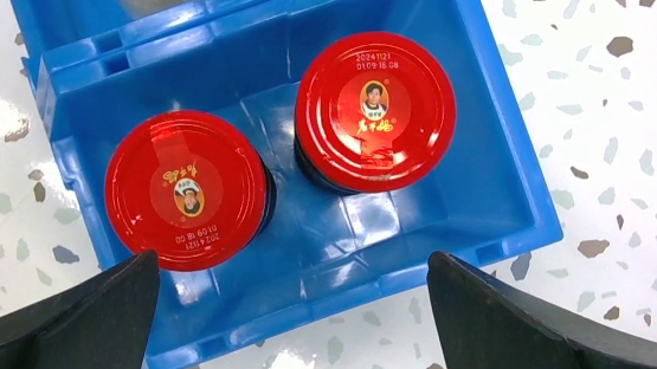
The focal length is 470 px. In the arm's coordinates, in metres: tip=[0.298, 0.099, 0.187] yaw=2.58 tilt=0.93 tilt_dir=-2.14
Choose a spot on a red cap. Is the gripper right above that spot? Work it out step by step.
Red cap: pixel (375, 108)
Spot straight below the gripper: (291, 245)
Gap right in the image ≈ 0.034 m
Gap up in the image ≈ 0.059 m
Image right, in the arm's axes = (cos(yaw), sin(yaw)) = (cos(2.58), sin(2.58)) = (-0.846, 0.533)
Image up, in the arm's axes = (-sin(yaw), cos(yaw)) = (-0.533, -0.846)
Move = gap right * image right + gap up * image up = 0.034 * (-0.846, 0.533) + 0.059 * (-0.533, -0.846) = (-0.060, -0.032) m
Target = tip + move = (0.298, 0.099) + (-0.060, -0.032) = (0.238, 0.067) m
Distance to move = sqrt((-0.060)^2 + (-0.032)^2) = 0.068 m
Lined up (within 0.02 m)? 0.068 >= 0.02, so no
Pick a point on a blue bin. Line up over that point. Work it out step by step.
Blue bin: pixel (333, 253)
Spot straight below the gripper: (291, 245)
Gap right in the image ≈ 0.028 m
Gap up in the image ≈ -0.006 m
Image right, in the arm's axes = (cos(yaw), sin(yaw)) = (cos(2.58), sin(2.58)) = (-0.846, 0.533)
Image up, in the arm's axes = (-sin(yaw), cos(yaw)) = (-0.533, -0.846)
Move = gap right * image right + gap up * image up = 0.028 * (-0.846, 0.533) + (-0.006) * (-0.533, -0.846) = (-0.020, 0.020) m
Target = tip + move = (0.298, 0.099) + (-0.020, 0.020) = (0.278, 0.119) m
Distance to move = sqrt((-0.020)^2 + 0.020^2) = 0.028 m
Lined up already (within 0.02 m)? 0.028 >= 0.02, so no
